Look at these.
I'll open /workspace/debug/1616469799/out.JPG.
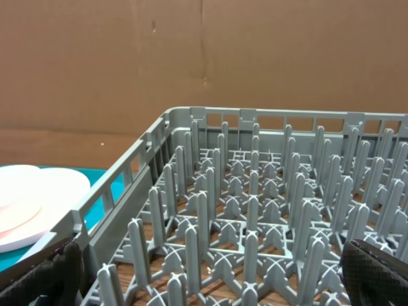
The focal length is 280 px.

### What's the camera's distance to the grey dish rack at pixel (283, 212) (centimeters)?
From the viewpoint of this photo, the grey dish rack at pixel (283, 212) is 38.1 cm away.

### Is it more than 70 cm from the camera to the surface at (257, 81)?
No

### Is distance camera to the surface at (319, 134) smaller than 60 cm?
Yes

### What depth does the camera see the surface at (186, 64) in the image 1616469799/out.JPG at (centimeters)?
The distance from the camera to the surface at (186, 64) in the image 1616469799/out.JPG is 57.8 cm.

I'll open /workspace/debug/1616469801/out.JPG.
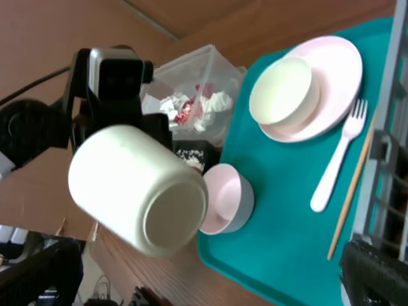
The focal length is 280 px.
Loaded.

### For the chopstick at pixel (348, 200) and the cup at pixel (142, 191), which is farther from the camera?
Of the chopstick at pixel (348, 200) and the cup at pixel (142, 191), the one sitting further away is the chopstick.

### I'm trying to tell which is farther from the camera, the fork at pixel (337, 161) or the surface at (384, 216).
Looking at the fork at pixel (337, 161) and the surface at (384, 216), the one further back is the fork at pixel (337, 161).

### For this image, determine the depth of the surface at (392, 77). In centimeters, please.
From where the picture was taken, the surface at (392, 77) is about 25.0 cm away.

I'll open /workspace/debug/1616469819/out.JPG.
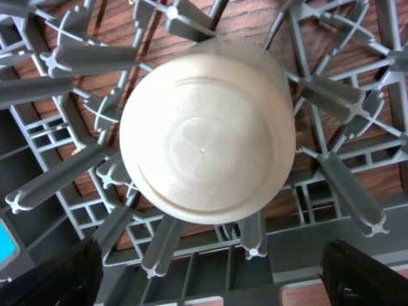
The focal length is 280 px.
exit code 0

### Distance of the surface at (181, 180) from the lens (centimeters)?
The camera's distance to the surface at (181, 180) comes out to 8.6 cm.

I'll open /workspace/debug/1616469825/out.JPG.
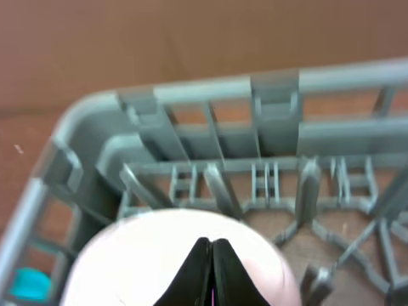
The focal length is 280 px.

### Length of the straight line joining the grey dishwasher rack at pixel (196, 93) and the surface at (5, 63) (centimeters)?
The straight-line distance between the grey dishwasher rack at pixel (196, 93) and the surface at (5, 63) is 27.8 cm.

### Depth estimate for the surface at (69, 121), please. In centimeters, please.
As far as I can tell, the surface at (69, 121) is 19.9 cm from the camera.

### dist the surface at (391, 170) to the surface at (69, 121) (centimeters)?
The Euclidean distance from the surface at (391, 170) to the surface at (69, 121) measures 24.9 cm.

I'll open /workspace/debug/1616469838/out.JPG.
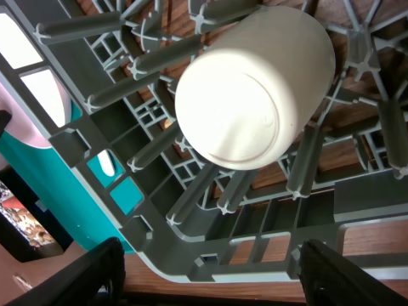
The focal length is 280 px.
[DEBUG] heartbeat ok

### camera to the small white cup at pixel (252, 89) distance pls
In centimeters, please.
From the viewpoint of this photo, the small white cup at pixel (252, 89) is 10.6 cm away.

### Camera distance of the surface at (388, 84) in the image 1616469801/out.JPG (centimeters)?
As far as I can tell, the surface at (388, 84) in the image 1616469801/out.JPG is 25.1 cm from the camera.

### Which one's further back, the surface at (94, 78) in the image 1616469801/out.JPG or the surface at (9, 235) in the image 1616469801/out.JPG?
Looking at the surface at (94, 78) in the image 1616469801/out.JPG and the surface at (9, 235) in the image 1616469801/out.JPG, the one further back is the surface at (9, 235) in the image 1616469801/out.JPG.

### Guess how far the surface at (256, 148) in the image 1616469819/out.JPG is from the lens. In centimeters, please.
The estimated depth of the surface at (256, 148) in the image 1616469819/out.JPG from the camera is 8.1 cm.

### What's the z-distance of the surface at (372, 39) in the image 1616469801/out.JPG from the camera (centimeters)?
The z-distance from the camera to the surface at (372, 39) in the image 1616469801/out.JPG is 39.1 cm.

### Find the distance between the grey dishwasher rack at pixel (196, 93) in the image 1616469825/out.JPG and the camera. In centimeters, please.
The depth of the grey dishwasher rack at pixel (196, 93) in the image 1616469825/out.JPG is 18.2 cm.

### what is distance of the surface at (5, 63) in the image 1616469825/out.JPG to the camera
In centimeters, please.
The range from the camera to the surface at (5, 63) in the image 1616469825/out.JPG is 32.7 cm.

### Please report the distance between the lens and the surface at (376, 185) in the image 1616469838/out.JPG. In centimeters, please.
The range from the camera to the surface at (376, 185) in the image 1616469838/out.JPG is 19.4 cm.

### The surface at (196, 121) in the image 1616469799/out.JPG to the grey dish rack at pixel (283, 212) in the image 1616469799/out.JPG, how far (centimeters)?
The distance of the surface at (196, 121) in the image 1616469799/out.JPG from the grey dish rack at pixel (283, 212) in the image 1616469799/out.JPG is about 22.9 cm.

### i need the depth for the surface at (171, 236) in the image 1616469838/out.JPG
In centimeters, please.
The z-distance from the camera to the surface at (171, 236) in the image 1616469838/out.JPG is 27.6 cm.

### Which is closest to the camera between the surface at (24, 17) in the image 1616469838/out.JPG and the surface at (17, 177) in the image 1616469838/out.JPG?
Depth-wise, of the surface at (24, 17) in the image 1616469838/out.JPG and the surface at (17, 177) in the image 1616469838/out.JPG, the nearer is the surface at (24, 17) in the image 1616469838/out.JPG.

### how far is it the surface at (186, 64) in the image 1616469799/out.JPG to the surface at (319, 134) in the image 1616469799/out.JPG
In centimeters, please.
The surface at (319, 134) in the image 1616469799/out.JPG lies at a distance from the surface at (186, 64) in the image 1616469799/out.JPG of about 30.6 cm.

